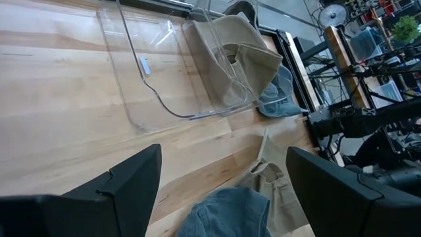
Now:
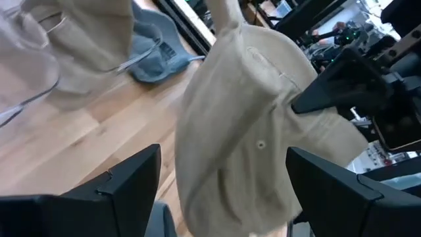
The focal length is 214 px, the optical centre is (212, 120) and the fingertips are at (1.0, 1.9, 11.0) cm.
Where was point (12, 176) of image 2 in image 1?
[184, 143]
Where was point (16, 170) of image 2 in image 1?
[188, 140]
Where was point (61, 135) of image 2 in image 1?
[213, 129]
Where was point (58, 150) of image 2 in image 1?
[210, 137]
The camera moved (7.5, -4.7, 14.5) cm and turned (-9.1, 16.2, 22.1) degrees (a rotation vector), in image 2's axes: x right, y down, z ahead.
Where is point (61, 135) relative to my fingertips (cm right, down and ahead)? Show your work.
Same point in image 1: (213, 129)
Lens distortion: small
Without the rotation = (213, 129) rotated by (9.1, -16.2, -22.1) degrees = (149, 106)
Disparity in x = 149 - 61 = 88 px
Pixels from centre = 149 - 212 = -63 px
Depth = (focal length * move right - pixels from centre * move ahead) / disparity = (214 * 7.5 - (-63) * 14.5) / 88 = (1605 - (-913.5)) / 88 = 2518.5 / 88 = 28.6 cm
Right of the camera ≈ -20.5 cm
Down from the camera ≈ 2.1 cm
Offset = (right, down, depth) - fingertips = (-20.5, 2.1, 28.6) - (1.0, 1.9, 11.0) = (-21.5, 0.2, 17.6) cm
Between the fingers? no
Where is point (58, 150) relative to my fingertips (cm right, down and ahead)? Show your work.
Same point in image 1: (210, 137)
Lens distortion: small
Without the rotation = (210, 137) rotated by (9.1, -16.2, -22.1) degrees = (149, 115)
Disparity in x = 149 - 58 = 91 px
Pixels from centre = 149 - 212 = -63 px
Depth = (focal length * move right - pixels from centre * move ahead) / disparity = (214 * 7.5 - (-63) * 14.5) / 91 = (1605 - (-913.5)) / 91 = 2518.5 / 91 = 27.7 cm
Right of the camera ≈ -20.2 cm
Down from the camera ≈ 4.0 cm
Offset = (right, down, depth) - fingertips = (-20.2, 4.0, 27.7) - (1.0, 1.9, 11.0) = (-21.2, 2.1, 16.7) cm
Between the fingers? no
